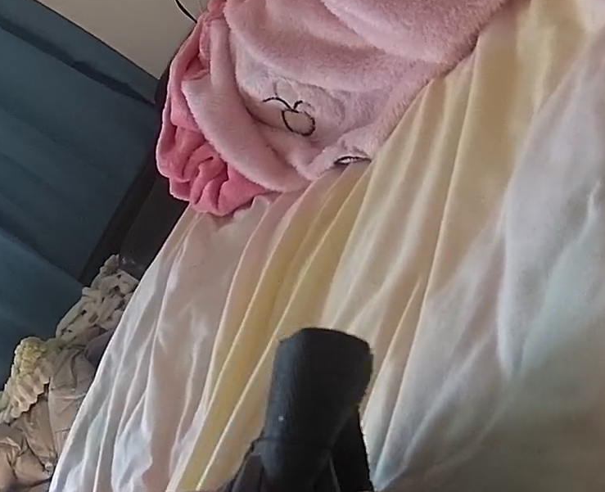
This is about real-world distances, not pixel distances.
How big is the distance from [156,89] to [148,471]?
1597 mm

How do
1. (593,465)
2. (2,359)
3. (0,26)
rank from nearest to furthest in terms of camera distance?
(593,465) < (2,359) < (0,26)

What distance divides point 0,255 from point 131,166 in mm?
494

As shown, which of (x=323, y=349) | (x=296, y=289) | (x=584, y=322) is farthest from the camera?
(x=296, y=289)

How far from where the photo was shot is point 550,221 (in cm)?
22.2

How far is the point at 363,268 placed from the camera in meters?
0.339

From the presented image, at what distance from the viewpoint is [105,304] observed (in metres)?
1.346

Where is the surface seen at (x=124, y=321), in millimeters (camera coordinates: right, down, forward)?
(-200, 82, 666)

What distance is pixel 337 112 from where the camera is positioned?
0.492 m

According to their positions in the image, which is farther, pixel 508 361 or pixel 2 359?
pixel 2 359

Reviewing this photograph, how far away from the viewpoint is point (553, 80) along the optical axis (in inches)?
10.78

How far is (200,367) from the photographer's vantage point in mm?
472

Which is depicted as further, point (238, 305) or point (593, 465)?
point (238, 305)

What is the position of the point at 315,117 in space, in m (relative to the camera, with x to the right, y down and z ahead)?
(0.011, -0.109, 0.510)

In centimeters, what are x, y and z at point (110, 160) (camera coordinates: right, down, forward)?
(-58.8, -27.2, 181.2)

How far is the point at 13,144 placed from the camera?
166.3cm

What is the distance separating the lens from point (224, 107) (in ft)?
1.775

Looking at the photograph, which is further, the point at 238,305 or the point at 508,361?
the point at 238,305

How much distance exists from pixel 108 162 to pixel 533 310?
5.766ft

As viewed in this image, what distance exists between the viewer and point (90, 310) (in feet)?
4.475

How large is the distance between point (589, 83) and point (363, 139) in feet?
0.723

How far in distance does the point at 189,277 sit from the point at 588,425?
439 millimetres

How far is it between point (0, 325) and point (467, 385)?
1.595 m
